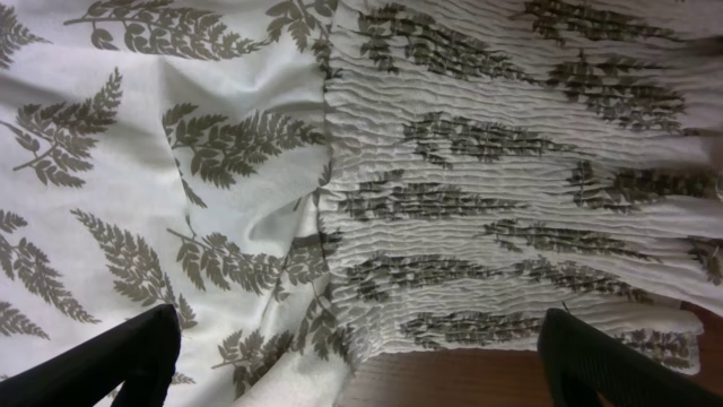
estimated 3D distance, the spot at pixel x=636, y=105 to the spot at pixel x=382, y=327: 167 mm
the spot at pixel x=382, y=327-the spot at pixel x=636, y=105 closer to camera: The spot at pixel x=636, y=105
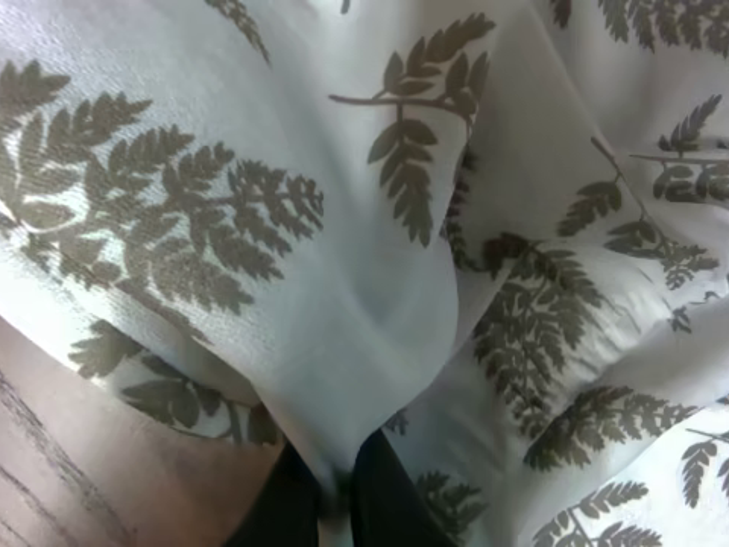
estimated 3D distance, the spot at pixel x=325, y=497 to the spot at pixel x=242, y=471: 102 mm
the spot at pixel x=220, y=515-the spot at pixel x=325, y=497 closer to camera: The spot at pixel x=325, y=497
